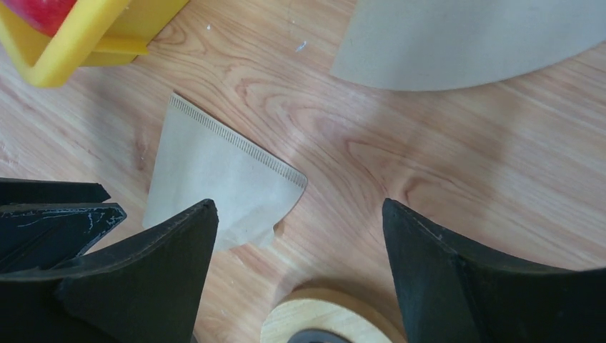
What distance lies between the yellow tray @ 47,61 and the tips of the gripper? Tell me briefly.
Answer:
Around 15.0 centimetres, I'd say.
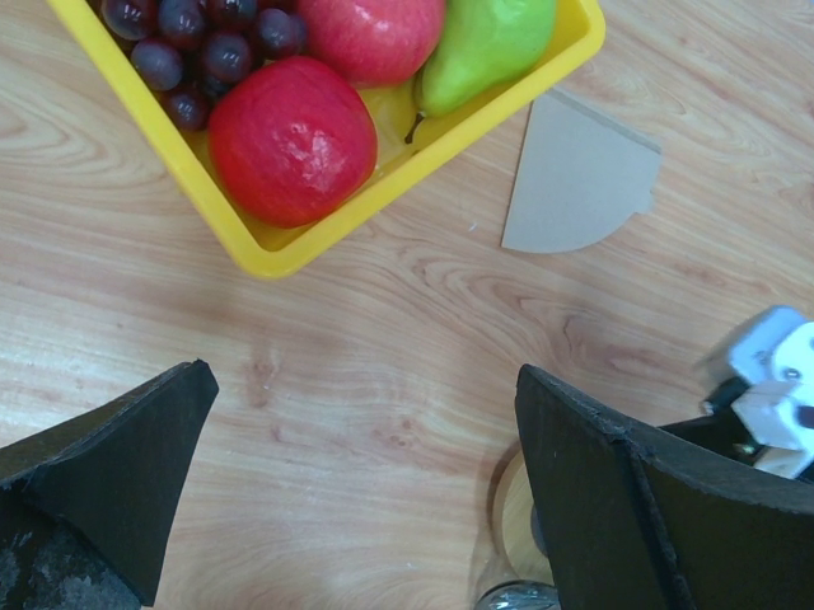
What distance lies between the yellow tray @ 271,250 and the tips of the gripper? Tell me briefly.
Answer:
Around 12.4 centimetres, I'd say.
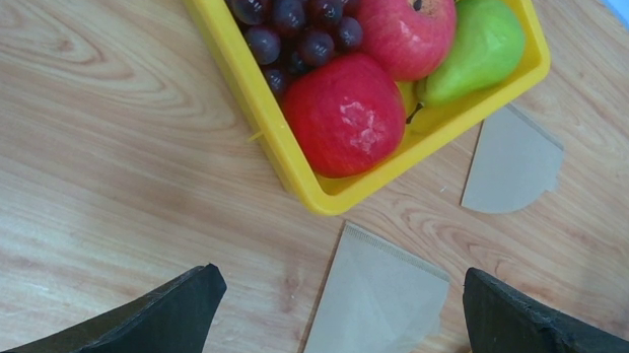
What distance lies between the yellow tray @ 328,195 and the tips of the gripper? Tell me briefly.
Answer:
Around 11.8 centimetres, I'd say.
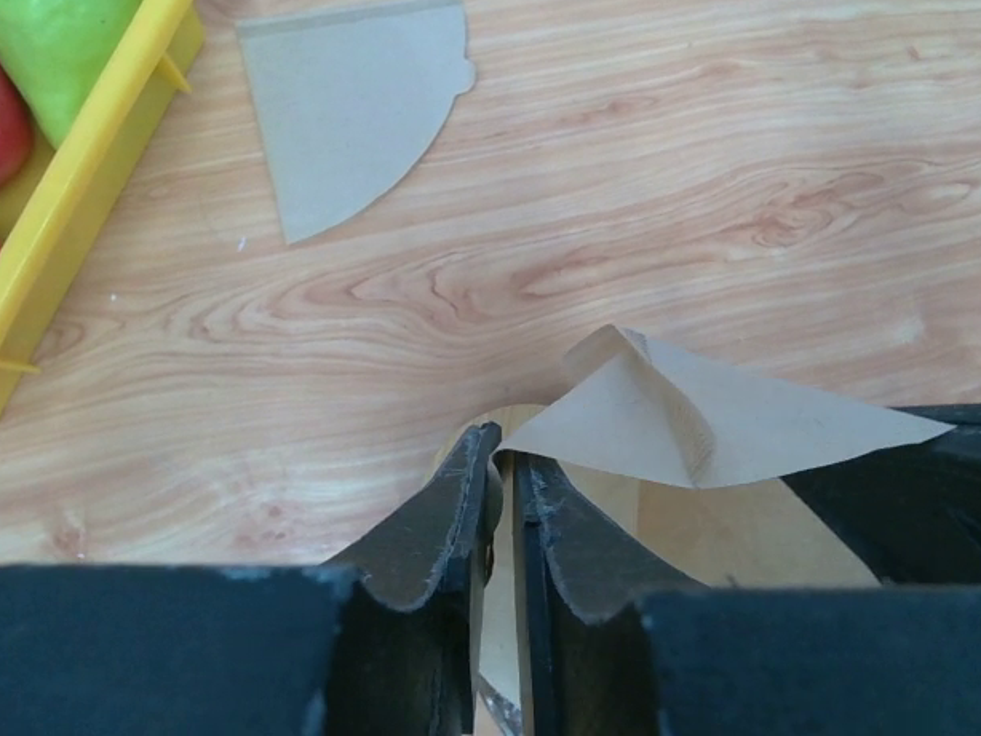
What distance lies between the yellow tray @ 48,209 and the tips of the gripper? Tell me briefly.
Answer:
Around 22.6 centimetres, I'd say.
